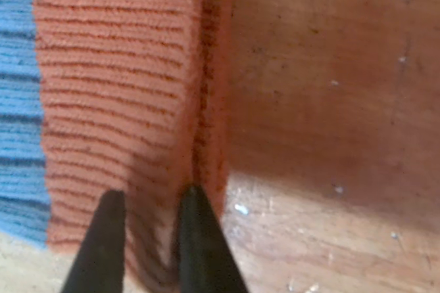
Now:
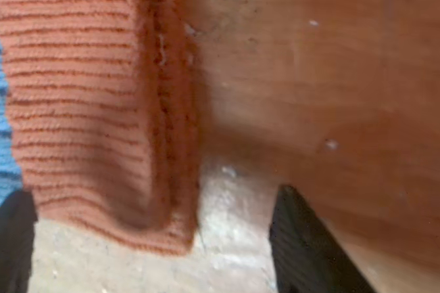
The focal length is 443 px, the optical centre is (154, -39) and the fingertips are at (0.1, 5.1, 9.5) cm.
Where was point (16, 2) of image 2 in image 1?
[63, 33]
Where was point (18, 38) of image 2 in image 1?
[60, 69]
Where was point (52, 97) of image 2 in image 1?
[89, 134]
